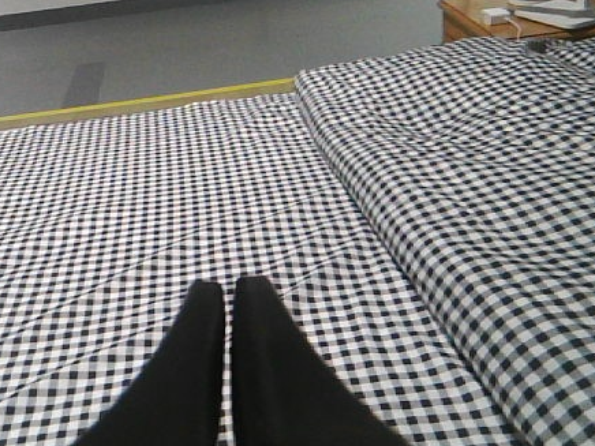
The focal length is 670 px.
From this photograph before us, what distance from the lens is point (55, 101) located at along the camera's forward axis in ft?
9.902

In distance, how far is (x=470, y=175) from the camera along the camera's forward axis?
969 millimetres

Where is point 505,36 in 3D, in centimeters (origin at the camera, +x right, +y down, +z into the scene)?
(51.5, -46.7, 172.1)

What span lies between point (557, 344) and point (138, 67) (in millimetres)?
3052

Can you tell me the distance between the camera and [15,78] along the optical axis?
3.361 meters

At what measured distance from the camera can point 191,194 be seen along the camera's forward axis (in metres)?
1.126

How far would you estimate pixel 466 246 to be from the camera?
815 millimetres

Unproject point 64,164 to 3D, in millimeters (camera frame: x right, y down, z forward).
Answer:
(-450, -112, 1274)

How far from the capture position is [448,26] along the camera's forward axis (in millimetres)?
2067

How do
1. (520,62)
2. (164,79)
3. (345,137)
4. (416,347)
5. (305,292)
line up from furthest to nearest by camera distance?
1. (164,79)
2. (520,62)
3. (345,137)
4. (305,292)
5. (416,347)

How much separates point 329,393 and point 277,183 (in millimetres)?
1057

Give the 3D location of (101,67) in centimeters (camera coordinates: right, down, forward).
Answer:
(-102.6, -81.3, 342.8)

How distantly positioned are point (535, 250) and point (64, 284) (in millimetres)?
598

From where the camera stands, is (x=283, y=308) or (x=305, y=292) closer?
(x=283, y=308)

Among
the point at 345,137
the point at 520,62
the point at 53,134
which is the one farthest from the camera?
the point at 53,134

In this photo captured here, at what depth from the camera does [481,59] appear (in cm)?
133.4

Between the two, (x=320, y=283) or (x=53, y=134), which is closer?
(x=320, y=283)

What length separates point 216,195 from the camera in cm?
111.4

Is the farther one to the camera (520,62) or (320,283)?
(520,62)

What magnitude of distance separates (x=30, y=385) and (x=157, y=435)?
0.754 meters

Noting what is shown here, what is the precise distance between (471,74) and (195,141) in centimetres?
53.6

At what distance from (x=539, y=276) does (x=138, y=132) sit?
89.4 cm

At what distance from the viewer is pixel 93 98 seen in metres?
3.000
